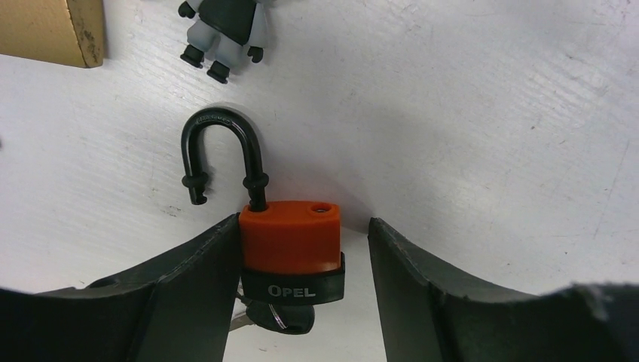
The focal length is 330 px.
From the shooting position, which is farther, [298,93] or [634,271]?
[634,271]

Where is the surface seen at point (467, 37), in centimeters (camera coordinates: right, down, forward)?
(5.2, -5.2, 11.3)

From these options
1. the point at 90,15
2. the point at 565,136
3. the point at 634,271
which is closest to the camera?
the point at 90,15

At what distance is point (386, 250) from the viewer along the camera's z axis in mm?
106

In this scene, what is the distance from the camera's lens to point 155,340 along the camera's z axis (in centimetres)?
6.8

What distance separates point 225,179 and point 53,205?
84 mm

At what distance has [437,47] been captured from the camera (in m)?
0.12

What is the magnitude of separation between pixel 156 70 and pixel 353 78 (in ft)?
0.24

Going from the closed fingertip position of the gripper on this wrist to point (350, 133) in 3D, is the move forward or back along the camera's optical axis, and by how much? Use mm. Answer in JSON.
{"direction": "back", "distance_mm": 19}

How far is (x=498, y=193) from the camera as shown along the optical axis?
143 mm

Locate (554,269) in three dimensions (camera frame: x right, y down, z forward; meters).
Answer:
(0.120, 0.043, 0.163)

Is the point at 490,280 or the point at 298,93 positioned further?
the point at 490,280

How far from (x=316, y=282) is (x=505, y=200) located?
0.09 m

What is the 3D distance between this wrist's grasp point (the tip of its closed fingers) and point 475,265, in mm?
88

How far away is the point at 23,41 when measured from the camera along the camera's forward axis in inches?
4.01

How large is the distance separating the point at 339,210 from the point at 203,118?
65 millimetres

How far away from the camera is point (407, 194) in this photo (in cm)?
14.3

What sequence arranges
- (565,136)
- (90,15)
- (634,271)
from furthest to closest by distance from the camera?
(634,271)
(565,136)
(90,15)

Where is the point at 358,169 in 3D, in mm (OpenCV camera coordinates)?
(17, -7, 138)

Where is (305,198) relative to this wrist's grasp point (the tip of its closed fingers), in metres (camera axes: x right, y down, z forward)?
(0.000, -0.011, -0.004)

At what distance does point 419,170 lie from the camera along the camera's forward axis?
0.14 meters

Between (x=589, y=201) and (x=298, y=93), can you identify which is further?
(x=589, y=201)

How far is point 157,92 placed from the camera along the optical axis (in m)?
0.12

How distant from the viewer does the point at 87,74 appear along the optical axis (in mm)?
121

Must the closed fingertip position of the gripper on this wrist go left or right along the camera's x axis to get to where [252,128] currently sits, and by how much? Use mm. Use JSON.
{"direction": "left", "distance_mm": 21}

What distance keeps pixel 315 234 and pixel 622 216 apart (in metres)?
0.14

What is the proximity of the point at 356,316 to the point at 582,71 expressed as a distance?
151 mm
